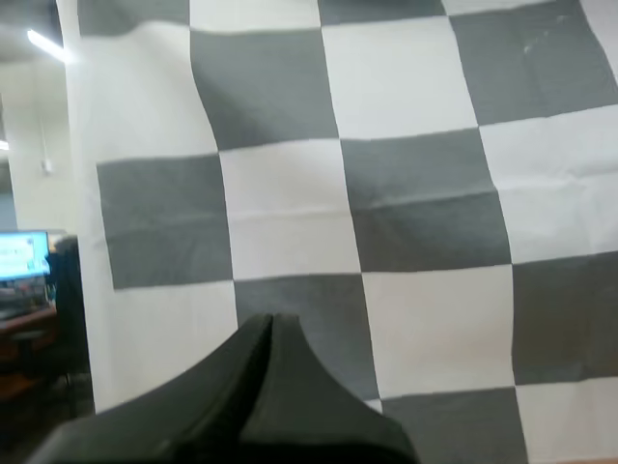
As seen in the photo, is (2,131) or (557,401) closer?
(557,401)

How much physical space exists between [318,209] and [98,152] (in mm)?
278

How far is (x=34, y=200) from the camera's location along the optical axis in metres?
3.23

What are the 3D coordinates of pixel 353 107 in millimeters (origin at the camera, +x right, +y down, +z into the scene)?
(42, -138, 418)

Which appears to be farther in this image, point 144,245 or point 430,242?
point 144,245

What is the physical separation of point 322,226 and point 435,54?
24.1 cm

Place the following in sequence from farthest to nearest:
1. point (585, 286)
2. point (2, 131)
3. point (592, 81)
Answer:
1. point (2, 131)
2. point (592, 81)
3. point (585, 286)

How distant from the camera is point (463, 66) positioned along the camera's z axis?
431 mm

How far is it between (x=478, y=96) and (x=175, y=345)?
455mm

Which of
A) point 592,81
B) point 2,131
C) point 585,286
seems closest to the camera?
point 585,286

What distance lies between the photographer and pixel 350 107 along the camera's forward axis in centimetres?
41.8

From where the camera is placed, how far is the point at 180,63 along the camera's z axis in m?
0.43

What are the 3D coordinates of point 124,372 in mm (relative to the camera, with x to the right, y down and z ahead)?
(-236, 174, 457)

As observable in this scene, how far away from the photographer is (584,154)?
0.39 m

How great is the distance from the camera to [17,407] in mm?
2360

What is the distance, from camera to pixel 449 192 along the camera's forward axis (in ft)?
1.29

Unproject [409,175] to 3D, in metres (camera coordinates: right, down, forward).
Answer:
(0.100, -0.059, 0.400)

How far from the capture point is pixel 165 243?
448mm

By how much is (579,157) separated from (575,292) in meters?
0.14

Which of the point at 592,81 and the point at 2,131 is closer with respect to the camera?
the point at 592,81

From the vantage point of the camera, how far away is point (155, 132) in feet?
1.46

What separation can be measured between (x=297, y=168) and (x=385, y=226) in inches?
4.54

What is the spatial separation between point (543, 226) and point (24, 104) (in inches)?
164.44
